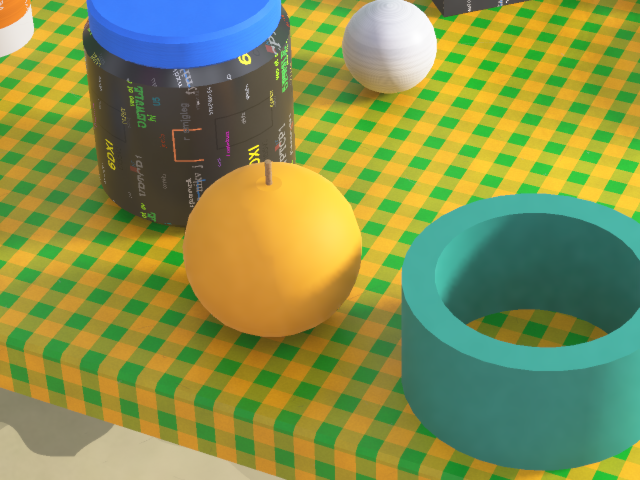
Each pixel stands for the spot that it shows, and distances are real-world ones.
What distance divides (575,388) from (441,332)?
0.050 m

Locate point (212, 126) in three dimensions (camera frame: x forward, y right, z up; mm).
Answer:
(746, -43, 45)

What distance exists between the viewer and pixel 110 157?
0.773 m

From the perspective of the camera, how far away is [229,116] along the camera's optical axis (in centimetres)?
74.6

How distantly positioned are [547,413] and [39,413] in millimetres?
1241

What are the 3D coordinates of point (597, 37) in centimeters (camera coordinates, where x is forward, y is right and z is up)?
(89.0, 13.2, 9.6)

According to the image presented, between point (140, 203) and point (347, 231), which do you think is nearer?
point (347, 231)

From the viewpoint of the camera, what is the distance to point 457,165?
0.813 m

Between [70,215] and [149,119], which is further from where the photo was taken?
[70,215]

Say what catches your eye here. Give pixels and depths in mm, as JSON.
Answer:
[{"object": "ball", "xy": [389, 46], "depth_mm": 828}]

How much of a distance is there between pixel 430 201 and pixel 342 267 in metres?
0.104

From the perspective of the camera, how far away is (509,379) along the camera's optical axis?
2.114ft

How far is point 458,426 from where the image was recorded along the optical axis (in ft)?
2.199

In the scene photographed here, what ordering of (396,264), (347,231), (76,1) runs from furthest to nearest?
(76,1) > (396,264) > (347,231)

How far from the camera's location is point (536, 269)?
2.378ft

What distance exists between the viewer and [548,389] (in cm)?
64.5

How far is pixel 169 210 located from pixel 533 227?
155 millimetres

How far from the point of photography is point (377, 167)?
814 mm
